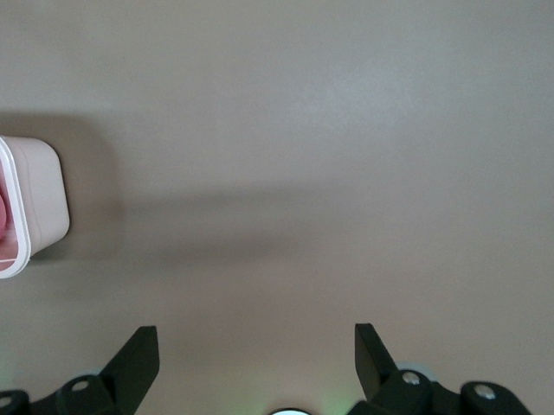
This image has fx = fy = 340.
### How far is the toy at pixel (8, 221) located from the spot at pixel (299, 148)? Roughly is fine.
47 cm

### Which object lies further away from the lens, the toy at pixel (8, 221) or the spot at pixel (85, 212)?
The spot at pixel (85, 212)

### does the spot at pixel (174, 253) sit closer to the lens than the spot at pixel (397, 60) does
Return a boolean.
False

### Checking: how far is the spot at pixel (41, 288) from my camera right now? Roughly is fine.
68 cm

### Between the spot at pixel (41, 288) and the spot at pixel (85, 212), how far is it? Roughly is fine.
20 cm

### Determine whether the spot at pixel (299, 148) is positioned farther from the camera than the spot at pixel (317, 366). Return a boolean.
False

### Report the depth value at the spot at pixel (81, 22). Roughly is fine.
57 cm

